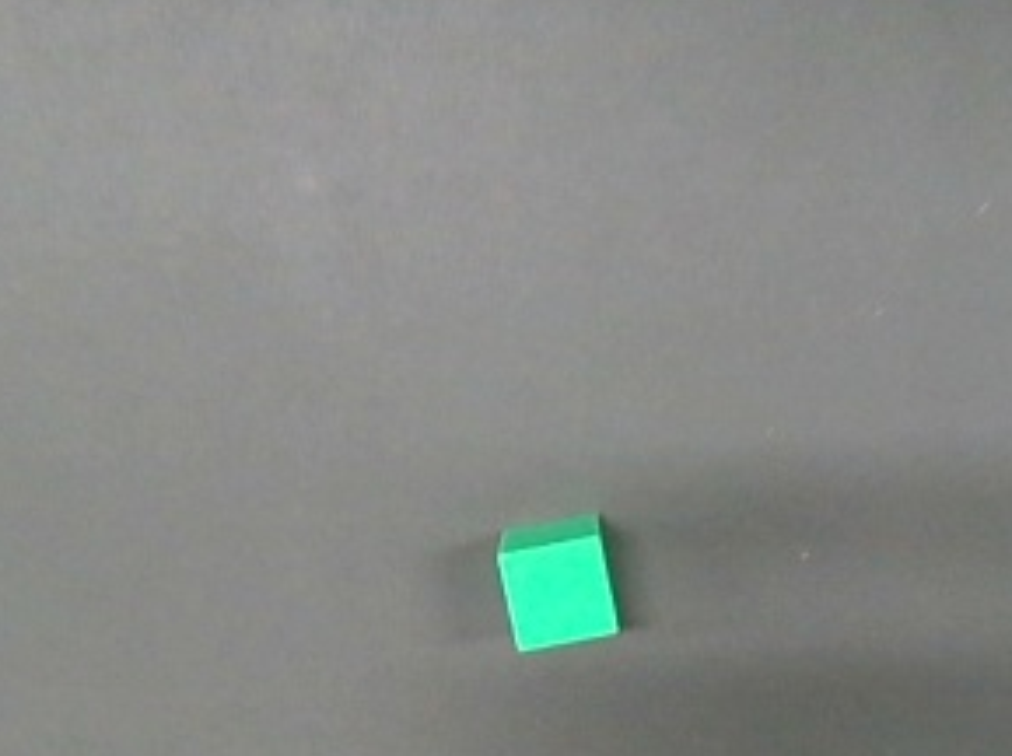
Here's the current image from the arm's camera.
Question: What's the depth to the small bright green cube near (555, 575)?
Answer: 45.8 centimetres

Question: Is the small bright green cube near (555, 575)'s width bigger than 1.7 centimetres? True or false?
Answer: True

